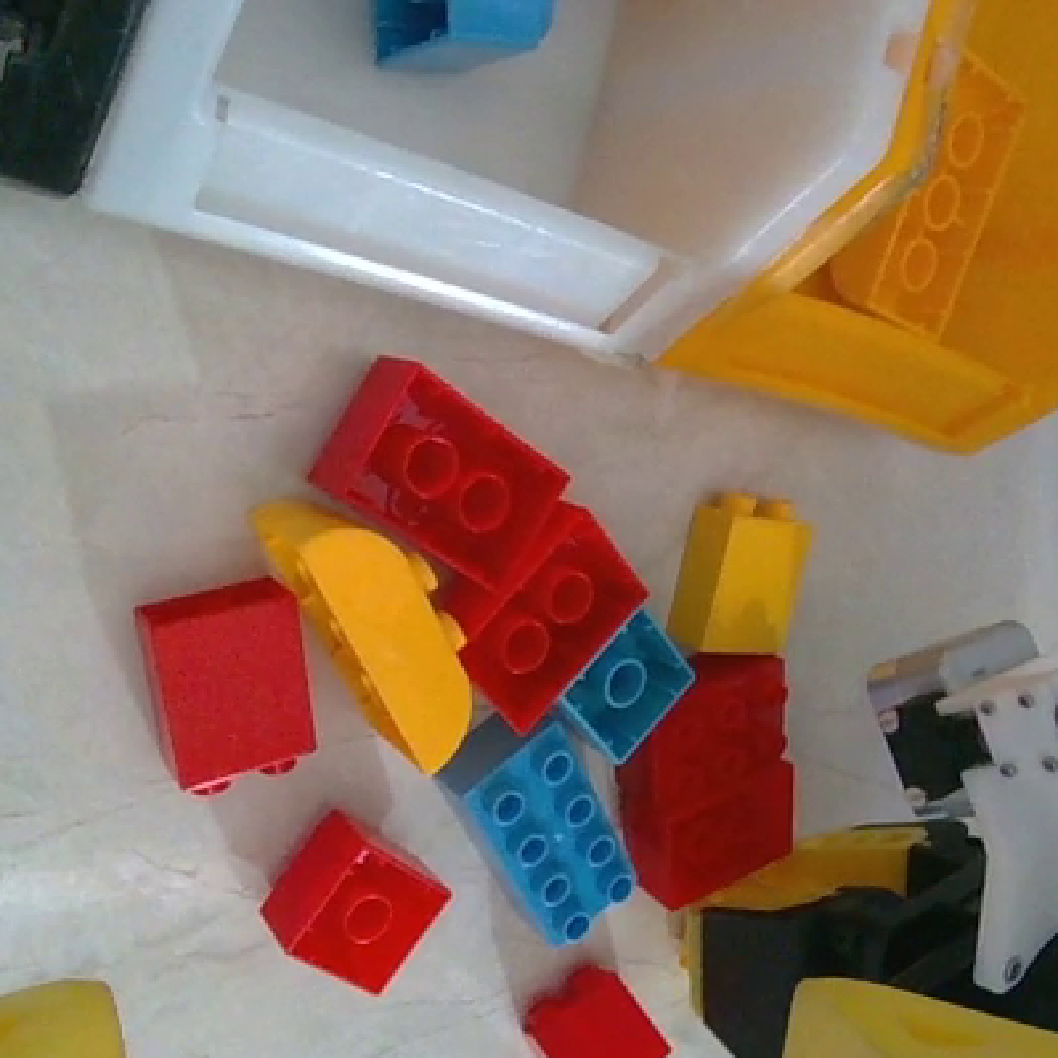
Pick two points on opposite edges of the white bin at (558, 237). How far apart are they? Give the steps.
Physical span ≈ 13.2 cm
Opposite edges: (88, 178), (860, 178)
Apparent span = 860 - 88 = 772 px
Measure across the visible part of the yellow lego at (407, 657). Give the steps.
Physical span ≈ 6.1 cm
Opposite edges: (314, 507), (461, 744)
Apparent span = √((461 - 314)² + (744 - 507)²) = 279 px
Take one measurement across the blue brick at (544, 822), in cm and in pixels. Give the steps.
Physical span ≈ 3.2 cm
Opposite edges: (489, 857), (595, 791)
Apparent span = √((595 - 489)² + (857 - 791)²) = 125 px
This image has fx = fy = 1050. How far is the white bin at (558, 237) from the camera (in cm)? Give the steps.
Distance from the camera = focal length × physical span / apparent span = 1050 × 13.2 / 772 = 18.0 cm
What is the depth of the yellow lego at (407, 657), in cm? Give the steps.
Distance from the camera = focal length × physical span / apparent span = 1050 × 6.1 / 279 = 23.0 cm
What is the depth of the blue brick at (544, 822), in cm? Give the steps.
Distance from the camera = focal length × physical span / apparent span = 1050 × 3.2 / 125 = 26.9 cm
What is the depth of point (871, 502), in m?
0.32
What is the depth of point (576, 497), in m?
0.27
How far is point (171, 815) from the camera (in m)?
0.24
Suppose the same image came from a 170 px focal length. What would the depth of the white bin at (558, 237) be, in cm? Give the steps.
Distance from the camera = focal length × physical span / apparent span = 170 × 13.2 / 772 = 2.9 cm
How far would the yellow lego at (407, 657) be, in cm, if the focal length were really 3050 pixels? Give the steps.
Distance from the camera = focal length × physical span / apparent span = 3050 × 6.1 / 279 = 66.7 cm
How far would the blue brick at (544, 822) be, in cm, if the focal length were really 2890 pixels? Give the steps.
Distance from the camera = focal length × physical span / apparent span = 2890 × 3.2 / 125 = 74.0 cm
